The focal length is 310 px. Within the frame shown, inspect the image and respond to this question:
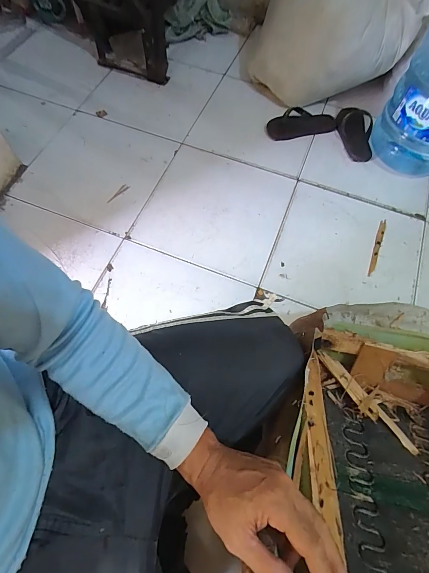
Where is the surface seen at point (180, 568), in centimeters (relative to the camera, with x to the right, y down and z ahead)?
(-6.0, 50.3, 55.9)

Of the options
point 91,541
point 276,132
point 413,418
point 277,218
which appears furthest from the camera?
point 276,132

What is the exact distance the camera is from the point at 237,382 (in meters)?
0.45

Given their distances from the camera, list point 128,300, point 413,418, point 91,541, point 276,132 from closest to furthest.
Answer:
point 91,541
point 413,418
point 128,300
point 276,132

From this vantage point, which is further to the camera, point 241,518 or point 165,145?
point 165,145

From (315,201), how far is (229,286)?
0.39 meters

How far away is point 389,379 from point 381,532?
0.28 meters

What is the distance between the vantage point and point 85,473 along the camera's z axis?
0.37 meters

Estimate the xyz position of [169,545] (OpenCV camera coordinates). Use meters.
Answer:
(-0.082, 0.472, 0.571)

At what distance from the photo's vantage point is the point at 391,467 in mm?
550

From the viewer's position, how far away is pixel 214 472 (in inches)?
13.03

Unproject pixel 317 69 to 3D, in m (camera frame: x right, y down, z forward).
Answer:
(0.336, -0.703, 1.018)

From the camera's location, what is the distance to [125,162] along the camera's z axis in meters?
0.96

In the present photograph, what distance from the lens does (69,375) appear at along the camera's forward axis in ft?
1.12

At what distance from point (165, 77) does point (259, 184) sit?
562 mm

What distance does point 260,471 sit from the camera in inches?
12.82

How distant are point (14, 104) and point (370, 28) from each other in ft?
3.71

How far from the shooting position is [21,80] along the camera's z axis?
1.06 meters

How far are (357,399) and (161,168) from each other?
0.82 meters

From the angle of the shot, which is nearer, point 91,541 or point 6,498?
point 6,498

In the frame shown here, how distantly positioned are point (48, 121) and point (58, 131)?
7.5 cm

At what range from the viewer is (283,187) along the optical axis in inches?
37.40

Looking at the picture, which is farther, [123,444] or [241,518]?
[123,444]
